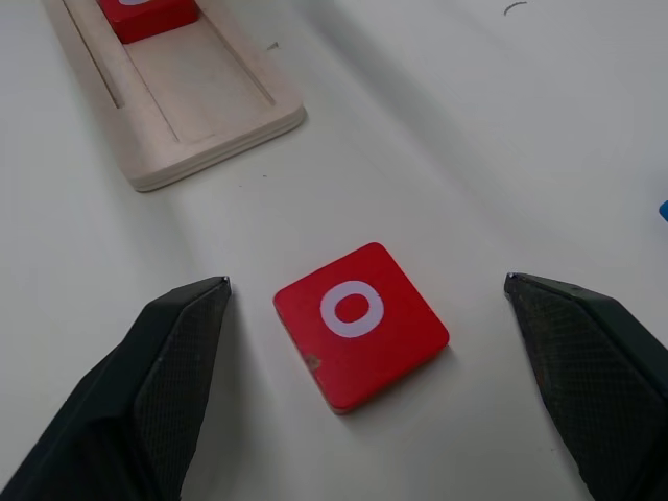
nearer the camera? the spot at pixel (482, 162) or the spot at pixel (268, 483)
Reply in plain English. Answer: The closer one is the spot at pixel (268, 483).
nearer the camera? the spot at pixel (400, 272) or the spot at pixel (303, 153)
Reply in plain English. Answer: The closer one is the spot at pixel (400, 272).
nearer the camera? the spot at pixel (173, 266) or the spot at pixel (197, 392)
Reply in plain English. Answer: The closer one is the spot at pixel (197, 392).
